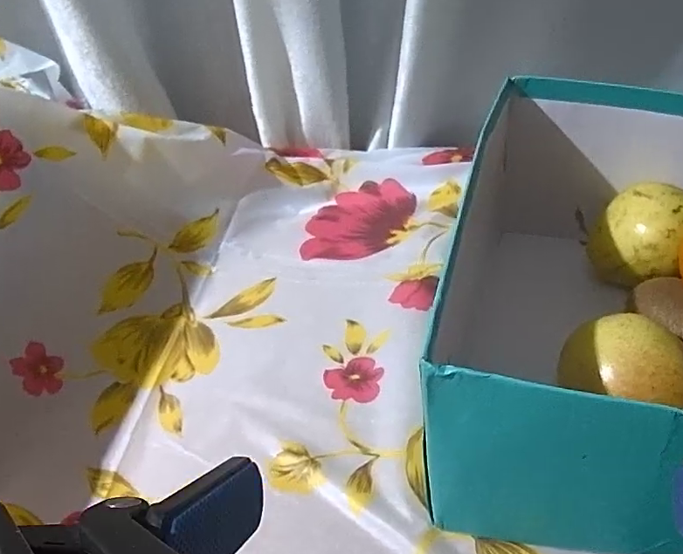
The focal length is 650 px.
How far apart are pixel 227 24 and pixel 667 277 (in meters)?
0.339

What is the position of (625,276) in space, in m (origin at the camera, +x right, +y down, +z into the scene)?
(0.150, -0.001, 0.324)

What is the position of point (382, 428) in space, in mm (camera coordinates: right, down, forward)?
(18, 71, 301)

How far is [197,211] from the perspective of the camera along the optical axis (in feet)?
1.355

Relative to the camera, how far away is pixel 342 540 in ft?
0.857

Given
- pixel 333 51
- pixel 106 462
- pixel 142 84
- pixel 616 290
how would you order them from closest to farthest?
1. pixel 106 462
2. pixel 616 290
3. pixel 333 51
4. pixel 142 84

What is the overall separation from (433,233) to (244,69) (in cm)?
19.1

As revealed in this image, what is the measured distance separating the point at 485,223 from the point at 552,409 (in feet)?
0.492

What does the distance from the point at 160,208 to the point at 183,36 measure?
0.144m

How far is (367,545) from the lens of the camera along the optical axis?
0.847 feet

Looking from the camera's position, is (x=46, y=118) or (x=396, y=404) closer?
(x=396, y=404)

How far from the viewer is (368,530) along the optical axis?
263mm

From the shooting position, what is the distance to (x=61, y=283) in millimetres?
356

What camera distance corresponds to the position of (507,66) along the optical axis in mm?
422

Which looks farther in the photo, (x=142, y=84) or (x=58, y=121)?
(x=142, y=84)

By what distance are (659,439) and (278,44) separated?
1.117ft

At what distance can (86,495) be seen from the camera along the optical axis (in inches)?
11.52

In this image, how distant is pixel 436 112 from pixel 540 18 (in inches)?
3.86

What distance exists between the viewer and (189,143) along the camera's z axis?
404mm

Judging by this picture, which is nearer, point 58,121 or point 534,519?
point 534,519

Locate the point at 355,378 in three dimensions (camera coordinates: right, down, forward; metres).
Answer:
(0.007, 0.051, 0.326)

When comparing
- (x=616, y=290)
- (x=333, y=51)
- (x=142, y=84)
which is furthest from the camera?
(x=142, y=84)

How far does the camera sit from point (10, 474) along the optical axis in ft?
0.995
